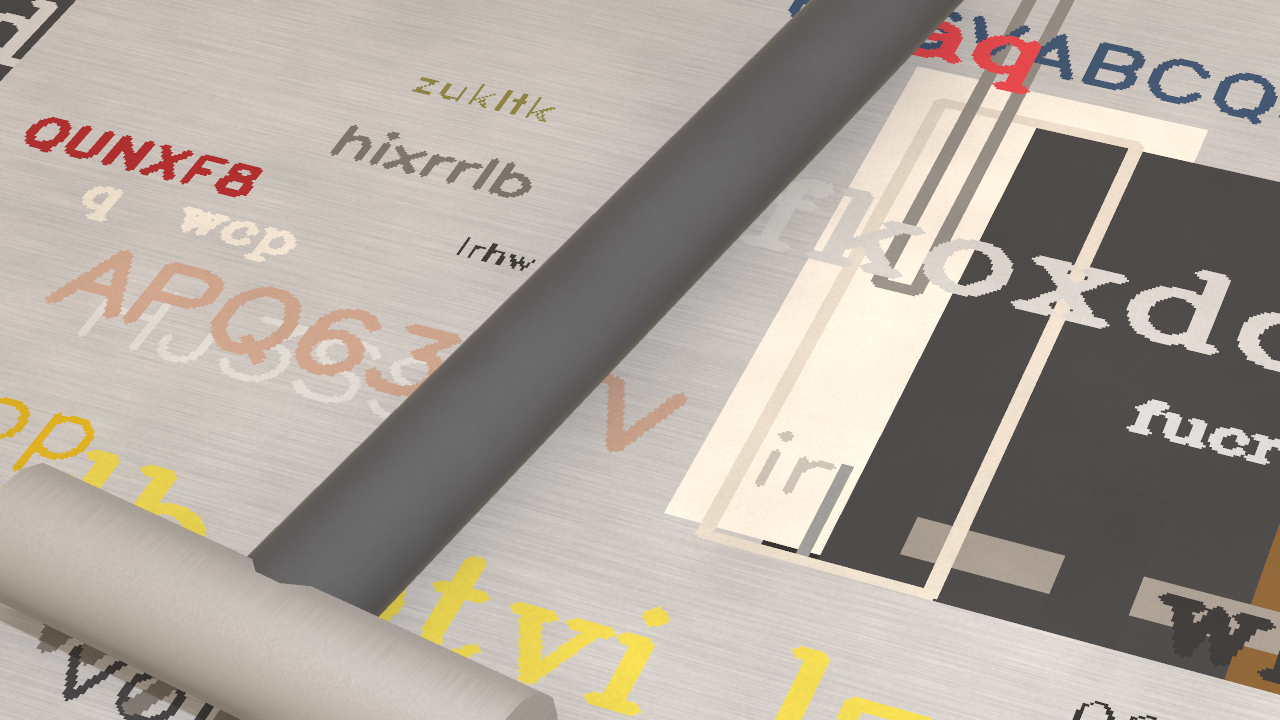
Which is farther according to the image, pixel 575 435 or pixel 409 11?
pixel 409 11

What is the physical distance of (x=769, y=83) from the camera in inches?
25.87

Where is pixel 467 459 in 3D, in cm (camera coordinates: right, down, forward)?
(-3.2, 1.8, 57.8)

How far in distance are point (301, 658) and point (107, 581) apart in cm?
4.2

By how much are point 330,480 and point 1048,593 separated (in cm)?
13.5

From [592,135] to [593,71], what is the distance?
0.94 inches

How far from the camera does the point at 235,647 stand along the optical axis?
0.540 meters

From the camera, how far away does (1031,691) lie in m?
0.560

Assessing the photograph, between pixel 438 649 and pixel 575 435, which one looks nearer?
pixel 438 649

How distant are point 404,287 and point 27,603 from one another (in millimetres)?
121

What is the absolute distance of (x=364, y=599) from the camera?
557 millimetres

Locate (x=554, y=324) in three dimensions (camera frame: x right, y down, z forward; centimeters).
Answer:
(-1.7, -0.7, 60.1)

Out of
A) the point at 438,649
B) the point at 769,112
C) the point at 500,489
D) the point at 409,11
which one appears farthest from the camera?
the point at 409,11

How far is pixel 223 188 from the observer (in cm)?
67.4

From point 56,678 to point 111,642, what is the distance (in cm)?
1.9

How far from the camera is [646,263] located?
2.028 ft

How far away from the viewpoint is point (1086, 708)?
0.557 metres

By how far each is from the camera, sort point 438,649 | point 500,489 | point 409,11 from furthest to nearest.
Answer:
point 409,11 → point 500,489 → point 438,649

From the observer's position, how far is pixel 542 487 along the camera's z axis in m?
0.602

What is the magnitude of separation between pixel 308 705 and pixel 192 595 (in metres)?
0.031

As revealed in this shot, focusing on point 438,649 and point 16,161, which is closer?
point 438,649

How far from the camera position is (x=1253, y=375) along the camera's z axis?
24.54 inches

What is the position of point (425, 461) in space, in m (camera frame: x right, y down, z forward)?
(-0.039, 0.019, 0.572)
